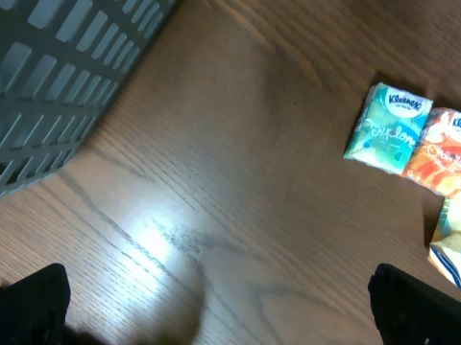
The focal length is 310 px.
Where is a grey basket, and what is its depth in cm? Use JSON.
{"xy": [20, 63], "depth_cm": 15.1}
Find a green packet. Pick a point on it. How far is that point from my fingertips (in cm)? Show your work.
Where the fingertips would meet: at (212, 283), depth ≈ 9.5 cm
Green packet: at (397, 110), depth ≈ 28.1 cm
Forward = object depth - fingertip depth = 28.1 - 9.5 = 18.6 cm
Right of the fingertips ≈ 16.6 cm
Down from the fingertips ≈ -9.1 cm
Distance = √(forward² + right² + down²) = √(18.6² + 16.6² + (-9.1)²) = 26.5 cm
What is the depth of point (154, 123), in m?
0.322
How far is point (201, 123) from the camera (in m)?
0.320
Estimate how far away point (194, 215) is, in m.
0.331
